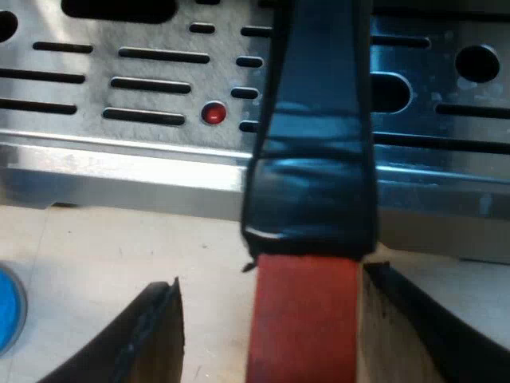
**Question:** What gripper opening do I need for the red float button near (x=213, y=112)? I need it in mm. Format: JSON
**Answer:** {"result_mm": 11}

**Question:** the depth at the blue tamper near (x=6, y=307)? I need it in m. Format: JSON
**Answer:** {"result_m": 0.237}

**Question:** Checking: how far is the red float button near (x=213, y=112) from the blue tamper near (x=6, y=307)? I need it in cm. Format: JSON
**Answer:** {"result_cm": 13.8}

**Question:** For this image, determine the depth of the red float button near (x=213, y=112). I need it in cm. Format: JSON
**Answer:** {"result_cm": 21.7}

